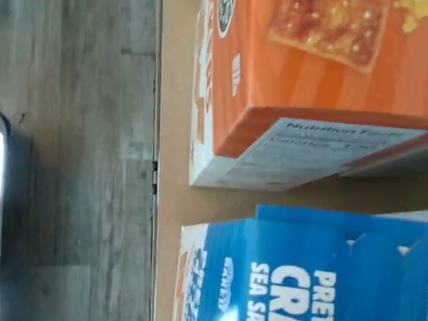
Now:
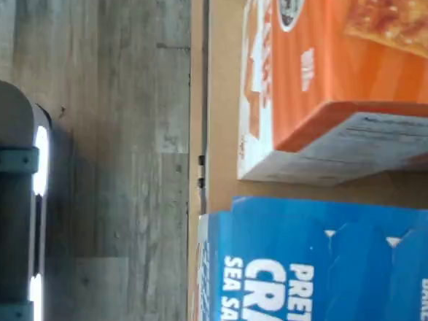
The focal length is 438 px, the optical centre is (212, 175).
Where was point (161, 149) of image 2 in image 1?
[125, 156]
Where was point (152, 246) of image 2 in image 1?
[115, 254]
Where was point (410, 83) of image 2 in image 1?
[330, 89]
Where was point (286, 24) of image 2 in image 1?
[222, 30]
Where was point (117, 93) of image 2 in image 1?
[80, 98]
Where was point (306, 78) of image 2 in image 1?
[235, 83]
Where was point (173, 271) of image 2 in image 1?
[136, 279]
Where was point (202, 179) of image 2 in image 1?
[155, 185]
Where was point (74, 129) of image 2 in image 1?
[35, 135]
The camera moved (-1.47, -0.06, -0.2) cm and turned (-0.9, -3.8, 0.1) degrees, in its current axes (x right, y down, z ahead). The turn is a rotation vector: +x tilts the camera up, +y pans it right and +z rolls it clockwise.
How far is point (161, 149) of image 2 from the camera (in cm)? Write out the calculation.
Match in image 1: (125, 156)
Lens distortion: small
With the camera's turn undone = (125, 156) rotated by (0.9, 3.8, -0.1) degrees = (155, 149)
Disparity in x = 155 - 161 = -6 px, too small to triangulate
Estimated depth ≈ 105.9 cm
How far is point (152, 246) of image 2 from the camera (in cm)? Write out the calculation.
Match in image 1: (115, 254)
Lens distortion: small
With the camera's turn undone = (115, 254) rotated by (0.9, 3.8, -0.1) degrees = (145, 246)
Disparity in x = 145 - 152 = -7 px, too small to triangulate
Estimated depth ≈ 103.1 cm
